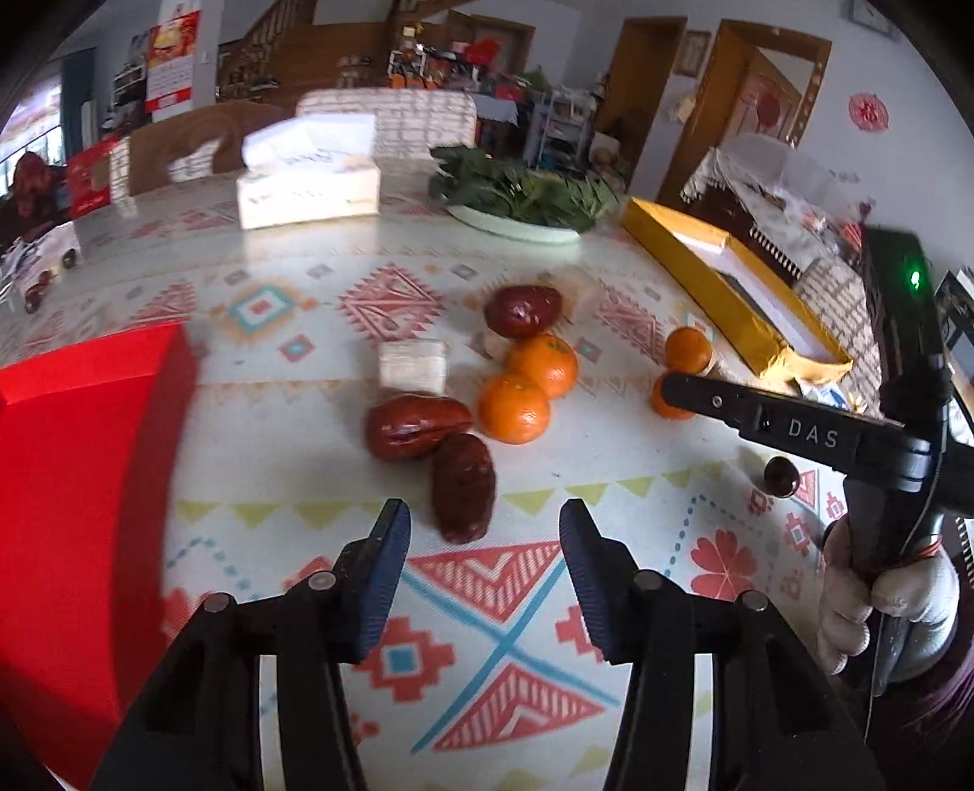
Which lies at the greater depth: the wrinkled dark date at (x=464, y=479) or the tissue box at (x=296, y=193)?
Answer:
The tissue box lies farther out.
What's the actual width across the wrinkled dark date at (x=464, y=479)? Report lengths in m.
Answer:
That'd be about 0.024 m.
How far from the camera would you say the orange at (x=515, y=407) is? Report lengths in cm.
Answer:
16.5 cm, roughly.
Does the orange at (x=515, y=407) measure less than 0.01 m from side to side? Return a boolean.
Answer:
False
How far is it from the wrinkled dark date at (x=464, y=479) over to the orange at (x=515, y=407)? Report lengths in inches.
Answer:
That's roughly 1.7 in.
